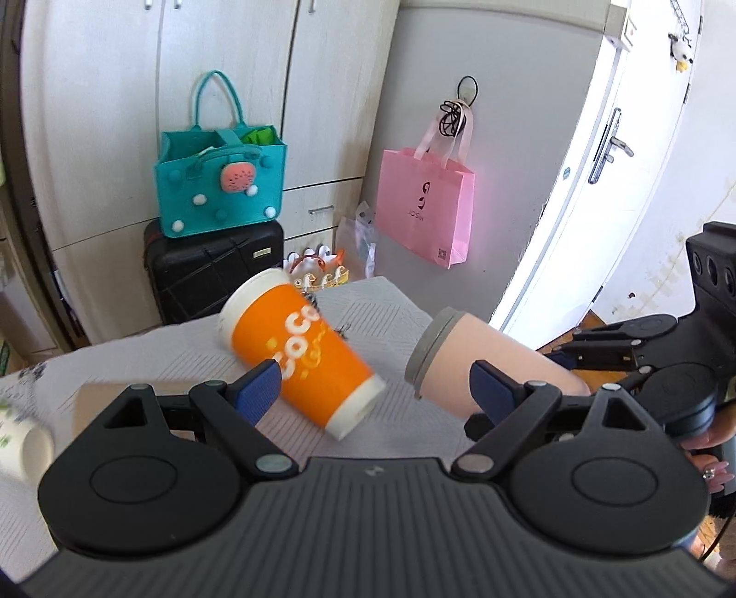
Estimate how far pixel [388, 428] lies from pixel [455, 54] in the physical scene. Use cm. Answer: 93.0 cm
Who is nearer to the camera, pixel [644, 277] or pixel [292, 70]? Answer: pixel [292, 70]
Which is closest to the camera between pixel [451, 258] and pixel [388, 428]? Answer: pixel [388, 428]
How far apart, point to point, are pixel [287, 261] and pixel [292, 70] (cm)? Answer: 65.3 cm
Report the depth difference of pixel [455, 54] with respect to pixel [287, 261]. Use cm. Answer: -42.2 cm
